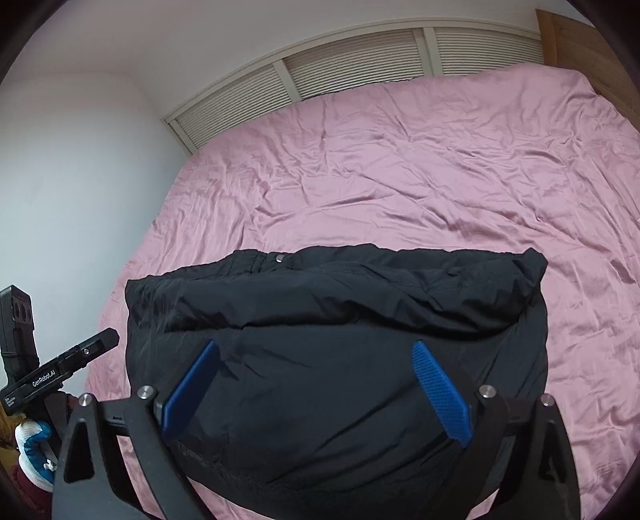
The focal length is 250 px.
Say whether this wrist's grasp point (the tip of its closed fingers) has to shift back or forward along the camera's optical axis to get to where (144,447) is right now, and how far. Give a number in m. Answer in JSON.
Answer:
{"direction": "back", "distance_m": 0.089}

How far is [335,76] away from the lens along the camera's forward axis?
924 millimetres

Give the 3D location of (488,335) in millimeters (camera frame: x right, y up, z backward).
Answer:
(184, -71, -210)

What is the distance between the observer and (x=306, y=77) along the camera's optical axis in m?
0.938

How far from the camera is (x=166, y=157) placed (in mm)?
1148

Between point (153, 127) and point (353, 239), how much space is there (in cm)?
141.7

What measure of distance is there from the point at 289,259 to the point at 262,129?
29.55 inches

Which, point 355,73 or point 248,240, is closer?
point 248,240

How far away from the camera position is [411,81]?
0.670 metres

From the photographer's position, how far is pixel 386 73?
0.879 metres

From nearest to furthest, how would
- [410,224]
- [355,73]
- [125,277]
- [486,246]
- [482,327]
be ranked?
[482,327]
[486,246]
[410,224]
[125,277]
[355,73]

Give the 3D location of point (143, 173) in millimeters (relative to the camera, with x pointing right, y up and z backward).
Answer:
(-920, 509, -998)

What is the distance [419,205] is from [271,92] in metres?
1.070

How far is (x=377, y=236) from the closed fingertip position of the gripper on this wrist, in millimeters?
318

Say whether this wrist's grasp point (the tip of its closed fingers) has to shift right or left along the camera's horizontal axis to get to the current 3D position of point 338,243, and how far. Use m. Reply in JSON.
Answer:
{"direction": "right", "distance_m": 0.038}

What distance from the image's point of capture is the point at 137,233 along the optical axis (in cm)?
97.2

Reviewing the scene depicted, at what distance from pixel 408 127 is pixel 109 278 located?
1.269 metres

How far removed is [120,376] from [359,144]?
2.834 ft

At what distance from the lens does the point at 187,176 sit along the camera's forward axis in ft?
2.967

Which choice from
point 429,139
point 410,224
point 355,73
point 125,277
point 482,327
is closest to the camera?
point 482,327

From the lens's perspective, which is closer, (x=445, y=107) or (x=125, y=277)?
(x=445, y=107)

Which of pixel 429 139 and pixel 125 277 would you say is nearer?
pixel 429 139

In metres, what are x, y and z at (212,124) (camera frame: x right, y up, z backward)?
(-0.609, 0.847, -1.159)

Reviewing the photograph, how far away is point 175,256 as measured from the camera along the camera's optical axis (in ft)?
1.951

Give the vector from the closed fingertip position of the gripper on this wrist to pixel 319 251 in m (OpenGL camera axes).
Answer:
(0.003, 0.064, -0.242)

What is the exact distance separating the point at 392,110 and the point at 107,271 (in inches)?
50.27

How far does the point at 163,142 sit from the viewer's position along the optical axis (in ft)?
3.643
